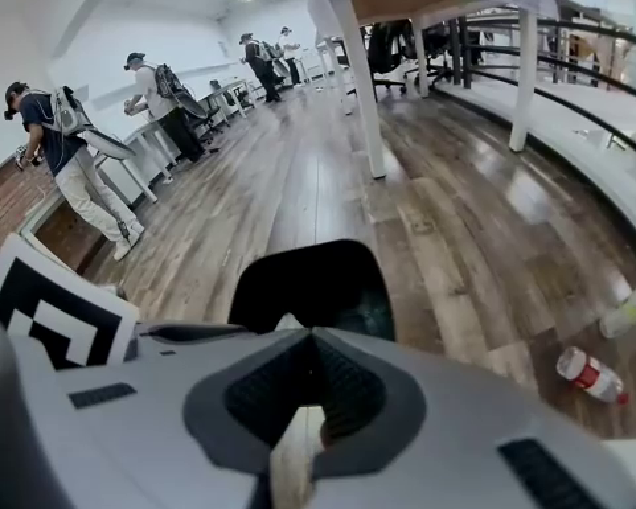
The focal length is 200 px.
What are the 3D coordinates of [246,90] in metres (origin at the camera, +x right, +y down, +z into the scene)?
(-1.705, -3.838, 3.627)

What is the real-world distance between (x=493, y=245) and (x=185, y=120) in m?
2.846

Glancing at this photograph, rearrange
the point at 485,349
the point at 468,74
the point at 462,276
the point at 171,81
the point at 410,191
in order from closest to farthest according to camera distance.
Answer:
the point at 485,349
the point at 462,276
the point at 410,191
the point at 468,74
the point at 171,81

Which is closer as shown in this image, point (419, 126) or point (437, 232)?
point (437, 232)

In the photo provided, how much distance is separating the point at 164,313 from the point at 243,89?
515.6cm

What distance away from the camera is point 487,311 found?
0.379 metres

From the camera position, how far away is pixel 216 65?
3.159 m

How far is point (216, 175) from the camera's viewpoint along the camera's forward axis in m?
1.486

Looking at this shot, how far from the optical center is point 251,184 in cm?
113.2

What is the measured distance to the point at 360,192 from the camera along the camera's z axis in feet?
2.510

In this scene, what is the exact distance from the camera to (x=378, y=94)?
1618 millimetres

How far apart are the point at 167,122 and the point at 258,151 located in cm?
134.2

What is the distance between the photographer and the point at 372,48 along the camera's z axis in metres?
1.136

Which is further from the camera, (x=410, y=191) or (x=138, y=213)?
(x=138, y=213)

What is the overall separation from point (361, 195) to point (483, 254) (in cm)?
47.3

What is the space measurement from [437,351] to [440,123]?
48.47 inches

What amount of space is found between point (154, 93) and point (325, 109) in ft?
6.227

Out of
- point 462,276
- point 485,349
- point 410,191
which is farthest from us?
point 410,191

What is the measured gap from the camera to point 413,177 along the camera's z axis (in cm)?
72.2

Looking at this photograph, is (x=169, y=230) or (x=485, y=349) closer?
(x=485, y=349)

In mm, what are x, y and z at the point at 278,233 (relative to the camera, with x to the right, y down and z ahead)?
(-156, -82, 773)

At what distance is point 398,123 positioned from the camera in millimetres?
1072

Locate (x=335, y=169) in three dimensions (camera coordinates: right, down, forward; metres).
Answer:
(0.087, -0.419, 0.932)
